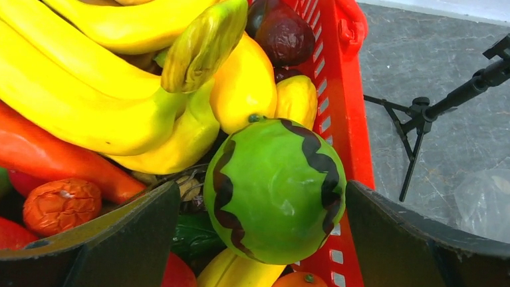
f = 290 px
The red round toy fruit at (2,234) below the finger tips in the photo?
yes
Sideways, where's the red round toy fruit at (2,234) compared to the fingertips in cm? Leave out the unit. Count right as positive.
-12.4
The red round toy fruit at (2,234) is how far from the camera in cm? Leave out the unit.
13.7
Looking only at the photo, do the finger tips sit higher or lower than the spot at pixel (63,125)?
lower
